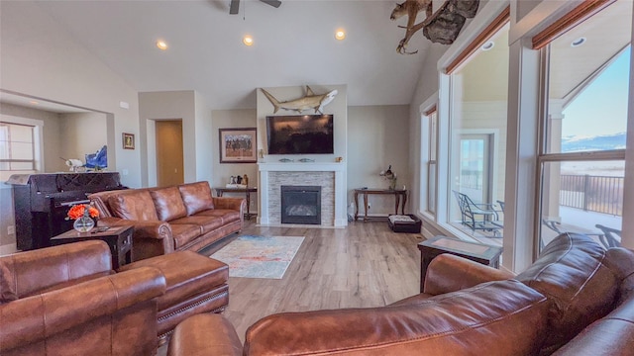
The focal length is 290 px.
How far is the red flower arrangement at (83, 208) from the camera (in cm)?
241.4
